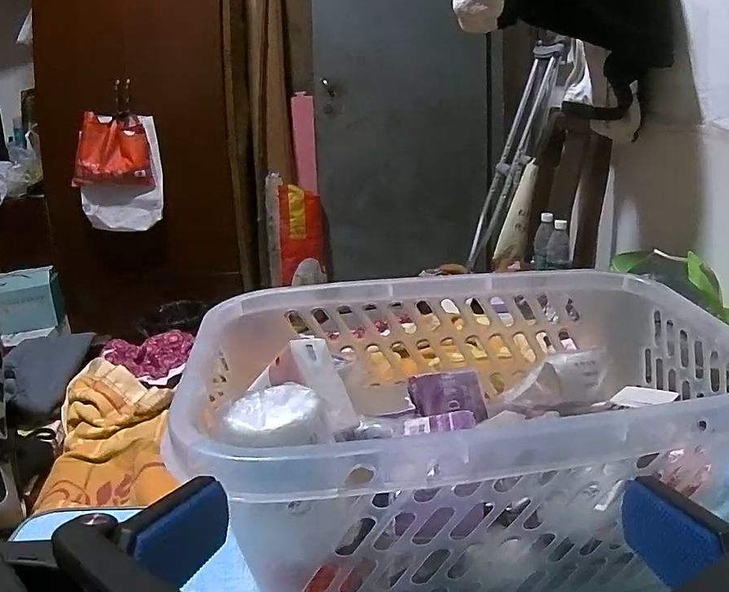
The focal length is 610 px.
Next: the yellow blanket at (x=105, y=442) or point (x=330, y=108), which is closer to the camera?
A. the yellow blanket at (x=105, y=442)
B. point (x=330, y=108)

A

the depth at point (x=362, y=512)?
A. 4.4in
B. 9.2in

B

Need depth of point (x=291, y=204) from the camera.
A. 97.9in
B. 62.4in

A

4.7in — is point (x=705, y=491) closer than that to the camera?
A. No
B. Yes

A

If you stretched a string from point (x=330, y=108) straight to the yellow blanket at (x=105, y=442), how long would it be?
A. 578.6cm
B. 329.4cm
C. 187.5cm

C

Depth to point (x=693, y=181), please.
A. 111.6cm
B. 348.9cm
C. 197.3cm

A

